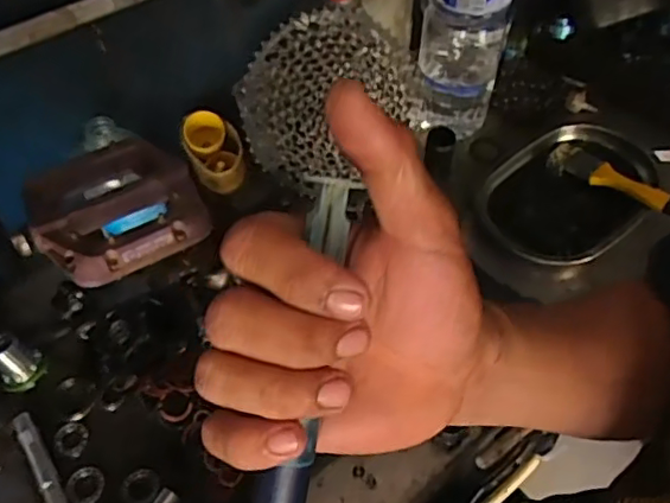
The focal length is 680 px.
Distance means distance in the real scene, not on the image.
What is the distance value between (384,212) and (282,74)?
18.87 inches

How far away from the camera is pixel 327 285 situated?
22.2 centimetres

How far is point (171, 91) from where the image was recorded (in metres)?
0.678

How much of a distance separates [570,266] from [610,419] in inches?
13.39

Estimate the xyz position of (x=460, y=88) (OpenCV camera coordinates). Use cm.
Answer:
(15.0, -19.5, 80.3)

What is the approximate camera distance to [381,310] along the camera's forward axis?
10.32 inches

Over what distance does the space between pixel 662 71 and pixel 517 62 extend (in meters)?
0.174

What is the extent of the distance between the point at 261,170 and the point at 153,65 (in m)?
0.150

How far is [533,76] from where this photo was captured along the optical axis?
0.854 metres

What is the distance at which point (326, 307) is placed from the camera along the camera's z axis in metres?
0.226

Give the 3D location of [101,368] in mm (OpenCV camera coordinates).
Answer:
(-215, 107, 629)

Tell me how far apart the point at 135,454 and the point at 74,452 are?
0.052 m

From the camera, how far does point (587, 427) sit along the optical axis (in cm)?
37.7

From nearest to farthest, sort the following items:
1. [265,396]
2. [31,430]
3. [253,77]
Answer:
[265,396], [31,430], [253,77]

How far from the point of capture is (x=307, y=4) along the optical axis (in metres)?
0.706

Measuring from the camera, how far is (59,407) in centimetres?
62.6

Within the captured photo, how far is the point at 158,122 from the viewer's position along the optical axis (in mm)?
685

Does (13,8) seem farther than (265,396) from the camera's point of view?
Yes

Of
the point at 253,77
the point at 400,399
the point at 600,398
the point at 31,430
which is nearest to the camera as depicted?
the point at 400,399

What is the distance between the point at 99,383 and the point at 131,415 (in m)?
0.042

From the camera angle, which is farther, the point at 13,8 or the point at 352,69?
the point at 352,69

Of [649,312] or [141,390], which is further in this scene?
[141,390]

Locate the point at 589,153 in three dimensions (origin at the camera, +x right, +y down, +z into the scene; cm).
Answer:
(29.4, -11.3, 77.1)
